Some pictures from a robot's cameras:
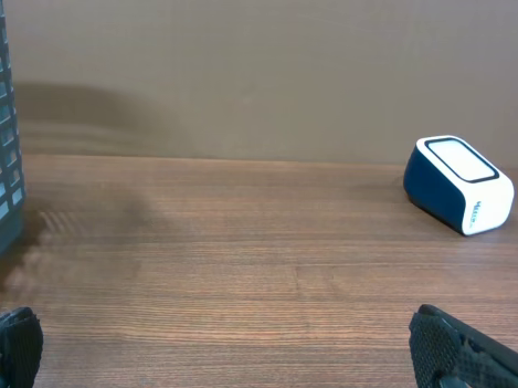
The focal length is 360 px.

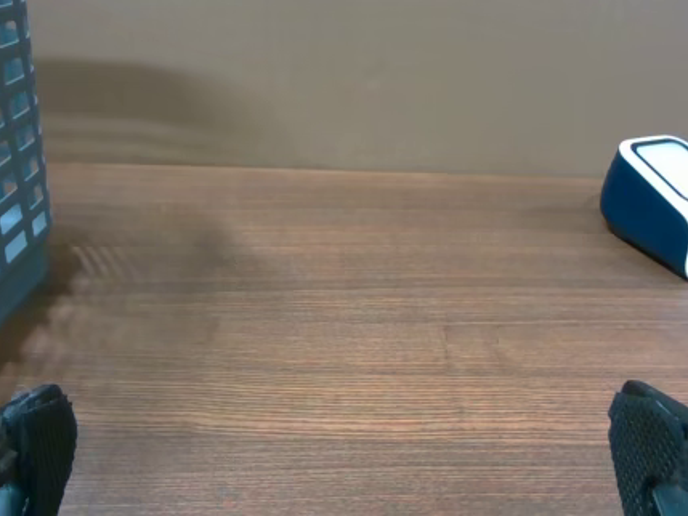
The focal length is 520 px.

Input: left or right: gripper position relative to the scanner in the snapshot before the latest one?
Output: left
